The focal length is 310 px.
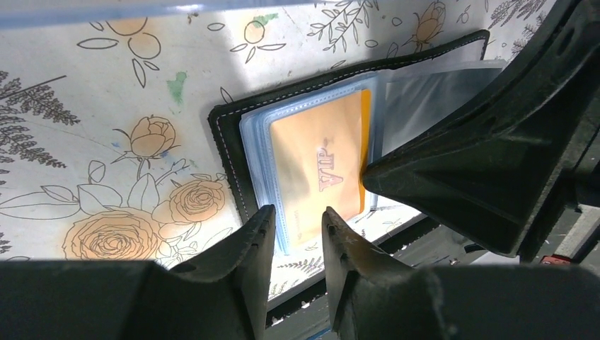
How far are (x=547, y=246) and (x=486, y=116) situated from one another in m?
0.053

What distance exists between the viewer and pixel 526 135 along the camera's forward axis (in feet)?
0.334

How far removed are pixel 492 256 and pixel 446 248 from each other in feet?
0.393

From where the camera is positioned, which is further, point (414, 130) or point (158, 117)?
point (414, 130)

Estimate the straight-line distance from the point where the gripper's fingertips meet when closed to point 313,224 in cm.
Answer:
4.2

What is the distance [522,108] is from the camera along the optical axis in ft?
0.314

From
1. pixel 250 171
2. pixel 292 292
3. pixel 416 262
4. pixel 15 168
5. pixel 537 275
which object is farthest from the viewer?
pixel 416 262

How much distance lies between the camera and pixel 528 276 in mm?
33

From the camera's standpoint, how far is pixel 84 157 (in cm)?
11.5

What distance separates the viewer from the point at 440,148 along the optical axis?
0.129 metres

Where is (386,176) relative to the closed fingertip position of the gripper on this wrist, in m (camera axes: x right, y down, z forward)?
(0.047, -0.017, 0.012)

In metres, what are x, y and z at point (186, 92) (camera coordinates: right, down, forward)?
(-0.045, -0.031, 0.118)

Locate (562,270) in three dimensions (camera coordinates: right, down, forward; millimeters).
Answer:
(29, 11, 34)

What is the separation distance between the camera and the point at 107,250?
0.463 ft

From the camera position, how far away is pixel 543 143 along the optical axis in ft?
0.336

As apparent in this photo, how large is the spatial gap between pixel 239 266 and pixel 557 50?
0.357ft

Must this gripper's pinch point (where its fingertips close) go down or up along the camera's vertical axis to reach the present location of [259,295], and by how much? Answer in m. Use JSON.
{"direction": "down", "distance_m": 0.019}

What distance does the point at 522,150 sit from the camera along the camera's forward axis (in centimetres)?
11.2

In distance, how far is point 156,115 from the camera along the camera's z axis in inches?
4.64

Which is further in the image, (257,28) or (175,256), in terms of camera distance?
(175,256)

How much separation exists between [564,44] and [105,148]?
0.155 metres

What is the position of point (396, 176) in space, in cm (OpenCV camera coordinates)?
(4.9, 0.1, 15.7)

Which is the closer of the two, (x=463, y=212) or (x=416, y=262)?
(x=463, y=212)

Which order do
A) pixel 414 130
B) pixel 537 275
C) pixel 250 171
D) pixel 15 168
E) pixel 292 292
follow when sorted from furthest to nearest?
pixel 292 292, pixel 414 130, pixel 250 171, pixel 15 168, pixel 537 275

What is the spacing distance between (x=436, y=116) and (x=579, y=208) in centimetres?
8.9

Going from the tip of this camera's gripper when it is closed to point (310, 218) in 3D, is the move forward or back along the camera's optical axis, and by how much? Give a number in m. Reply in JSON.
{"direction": "forward", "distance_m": 0.034}
